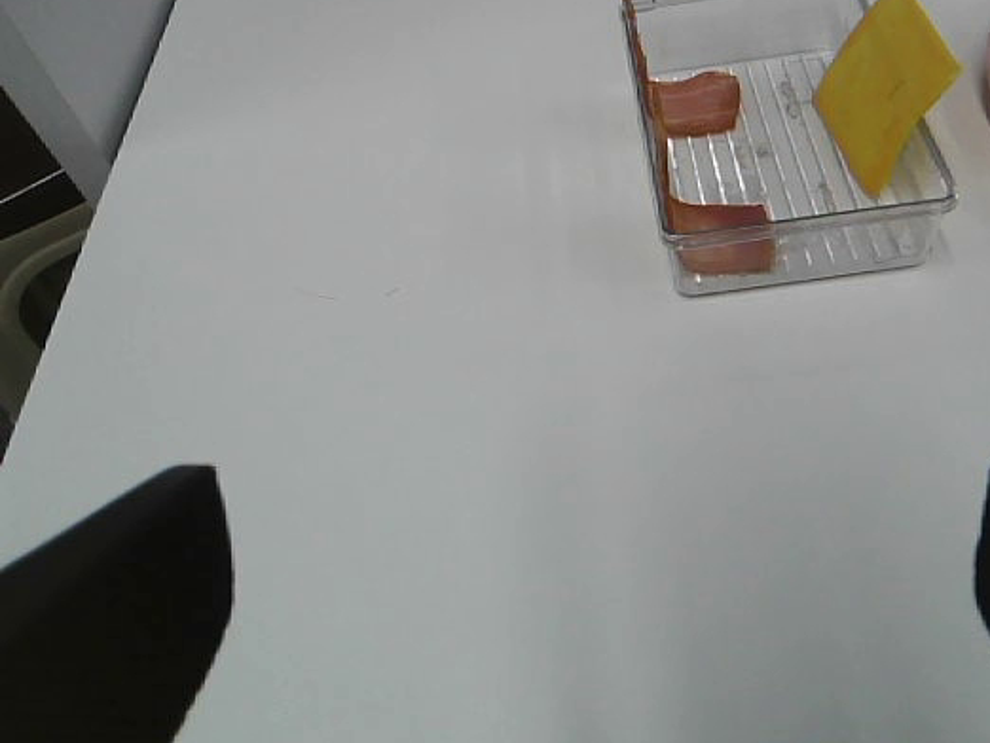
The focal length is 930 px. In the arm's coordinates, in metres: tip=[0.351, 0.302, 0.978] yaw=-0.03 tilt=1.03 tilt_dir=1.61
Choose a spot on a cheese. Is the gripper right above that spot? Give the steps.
Cheese: at (896, 65)
Where the gripper would land: below the picture
Gap right in the picture ≈ 0.128 m
Gap up in the picture ≈ 0.319 m
Picture right, in the arm's axes = (cos(yaw), sin(yaw)) = (cos(-0.03), sin(-0.03)) = (1.000, -0.030)
Picture up, in the arm's axes = (-sin(yaw), cos(yaw)) = (0.030, 1.000)
Move = gap right × picture right + gap up × picture up = 0.128 × (1.000, -0.030) + 0.319 × (0.030, 1.000) = (0.138, 0.315) m
Target = tip + move = (0.351, 0.302) + (0.138, 0.315) = (0.489, 0.617) m
Distance to move = √(0.138² + 0.315²) = 0.344 m
Lined up (within 0.02 m)? 0.344 ≥ 0.02, so no
